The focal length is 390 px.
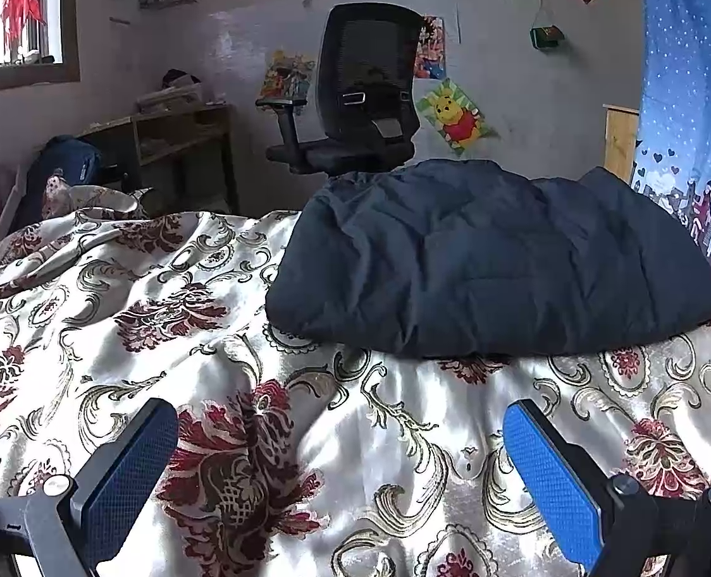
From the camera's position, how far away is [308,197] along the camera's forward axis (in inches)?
85.30

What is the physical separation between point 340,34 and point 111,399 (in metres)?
1.143

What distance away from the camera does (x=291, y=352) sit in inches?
14.18

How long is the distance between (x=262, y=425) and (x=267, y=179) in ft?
6.540

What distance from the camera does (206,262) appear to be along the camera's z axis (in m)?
0.610

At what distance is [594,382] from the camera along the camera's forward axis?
0.338m

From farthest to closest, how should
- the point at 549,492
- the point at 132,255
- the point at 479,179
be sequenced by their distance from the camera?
the point at 132,255
the point at 479,179
the point at 549,492

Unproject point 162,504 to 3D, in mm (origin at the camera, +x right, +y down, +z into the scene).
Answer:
(-113, 128, 184)

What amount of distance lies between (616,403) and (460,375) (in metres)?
0.171

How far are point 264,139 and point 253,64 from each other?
43.6cm

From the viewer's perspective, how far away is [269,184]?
6.955 feet

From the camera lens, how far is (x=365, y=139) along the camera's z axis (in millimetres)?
1216

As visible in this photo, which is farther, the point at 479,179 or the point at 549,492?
the point at 479,179

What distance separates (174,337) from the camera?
0.404 m

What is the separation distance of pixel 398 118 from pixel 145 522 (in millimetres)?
1374

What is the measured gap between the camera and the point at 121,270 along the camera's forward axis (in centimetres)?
53.8

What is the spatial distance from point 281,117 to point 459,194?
979mm

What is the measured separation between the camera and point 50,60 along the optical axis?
2.935 feet

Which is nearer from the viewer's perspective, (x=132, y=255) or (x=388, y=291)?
(x=388, y=291)

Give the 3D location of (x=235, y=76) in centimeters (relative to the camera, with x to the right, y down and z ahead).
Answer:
(-64.2, -116.1, 182.4)

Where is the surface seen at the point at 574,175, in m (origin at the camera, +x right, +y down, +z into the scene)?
(1.378, -0.711, 2.102)

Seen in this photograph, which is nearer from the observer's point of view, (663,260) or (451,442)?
(451,442)

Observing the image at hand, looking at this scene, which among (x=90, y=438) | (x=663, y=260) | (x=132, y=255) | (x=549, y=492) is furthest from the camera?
(x=132, y=255)
